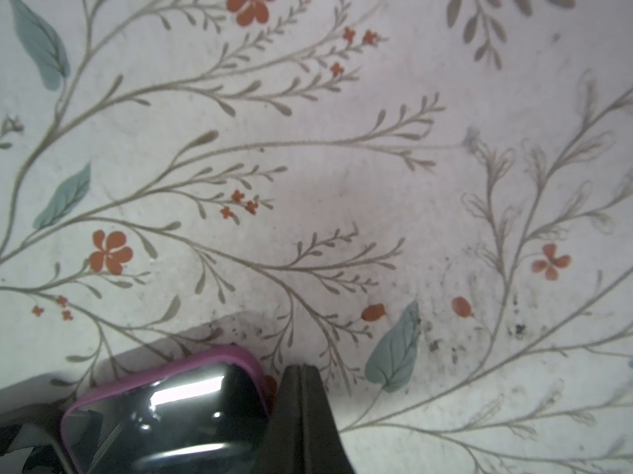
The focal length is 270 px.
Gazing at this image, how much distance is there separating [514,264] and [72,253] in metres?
0.154

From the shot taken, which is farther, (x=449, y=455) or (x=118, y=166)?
(x=449, y=455)

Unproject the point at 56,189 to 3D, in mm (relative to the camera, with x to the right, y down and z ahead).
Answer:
(-89, -15, 85)

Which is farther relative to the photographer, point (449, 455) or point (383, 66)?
point (449, 455)

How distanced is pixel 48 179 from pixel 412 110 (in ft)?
0.405

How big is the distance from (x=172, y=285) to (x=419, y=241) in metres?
0.087

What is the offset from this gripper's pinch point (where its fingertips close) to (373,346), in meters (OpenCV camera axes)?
(0.026, -0.011, 0.003)

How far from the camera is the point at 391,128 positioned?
3.43 inches

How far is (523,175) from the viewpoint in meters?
0.091

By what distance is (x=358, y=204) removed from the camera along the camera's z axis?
90 millimetres

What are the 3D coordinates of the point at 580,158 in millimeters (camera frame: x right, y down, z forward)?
(86, -24, 91)

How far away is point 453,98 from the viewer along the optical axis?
8.7 centimetres

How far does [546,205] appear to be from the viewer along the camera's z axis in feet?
0.306

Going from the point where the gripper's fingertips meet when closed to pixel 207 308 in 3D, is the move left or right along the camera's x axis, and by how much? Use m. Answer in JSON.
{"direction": "left", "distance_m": 0.033}

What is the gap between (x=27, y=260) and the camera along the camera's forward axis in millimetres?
88

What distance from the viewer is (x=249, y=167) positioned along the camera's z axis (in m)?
0.087

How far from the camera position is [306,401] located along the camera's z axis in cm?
7.5

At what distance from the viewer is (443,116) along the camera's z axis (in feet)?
0.287

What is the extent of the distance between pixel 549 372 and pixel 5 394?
20.2cm

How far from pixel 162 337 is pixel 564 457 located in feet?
0.514

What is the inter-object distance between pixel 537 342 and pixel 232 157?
12.4 cm

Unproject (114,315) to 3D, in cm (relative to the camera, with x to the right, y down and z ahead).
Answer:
(-7.3, 2.6, 9.2)

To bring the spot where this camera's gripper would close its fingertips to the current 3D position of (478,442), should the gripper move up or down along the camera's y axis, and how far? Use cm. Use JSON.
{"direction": "down", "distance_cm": 2.5}

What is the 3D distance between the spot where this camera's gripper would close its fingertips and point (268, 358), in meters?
0.013
